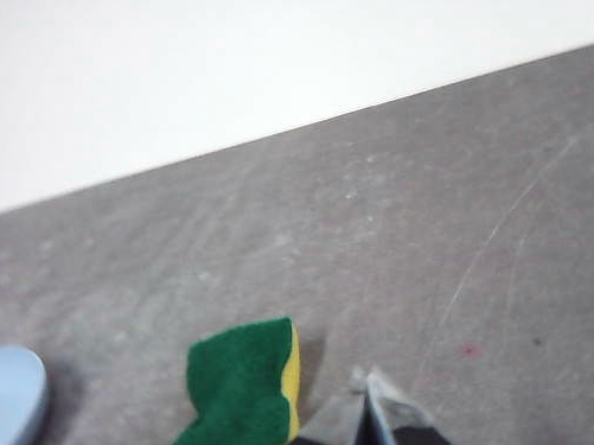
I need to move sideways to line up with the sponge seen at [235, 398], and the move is 6.9 cm to the left.
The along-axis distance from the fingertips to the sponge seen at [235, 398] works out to 12.7 cm.
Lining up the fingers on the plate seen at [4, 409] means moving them 26.0 cm to the left and 15.1 cm down.
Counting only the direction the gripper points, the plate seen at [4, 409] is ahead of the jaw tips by 21.1 cm.
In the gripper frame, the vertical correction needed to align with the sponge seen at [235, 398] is 8.6 cm down.
